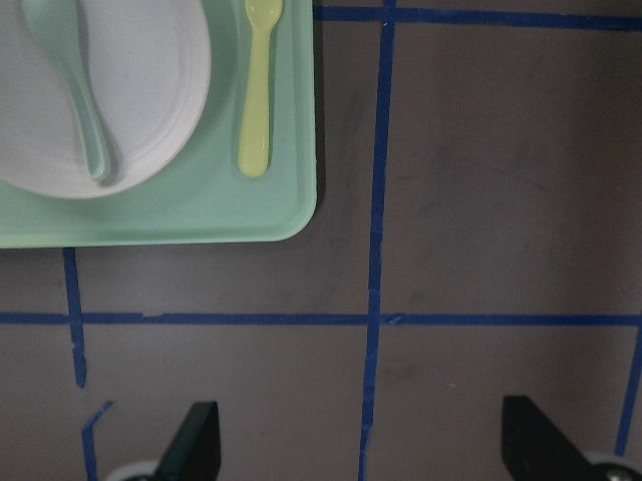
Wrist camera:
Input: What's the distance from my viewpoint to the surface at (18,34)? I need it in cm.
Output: Roughly 32cm.
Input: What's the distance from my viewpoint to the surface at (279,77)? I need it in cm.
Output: Roughly 34cm.
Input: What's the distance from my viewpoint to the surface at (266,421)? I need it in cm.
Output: Roughly 41cm.
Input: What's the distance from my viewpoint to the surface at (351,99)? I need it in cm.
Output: Roughly 35cm.
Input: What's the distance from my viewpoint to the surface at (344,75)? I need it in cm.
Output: Roughly 34cm.
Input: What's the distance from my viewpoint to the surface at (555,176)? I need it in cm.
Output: Roughly 37cm.
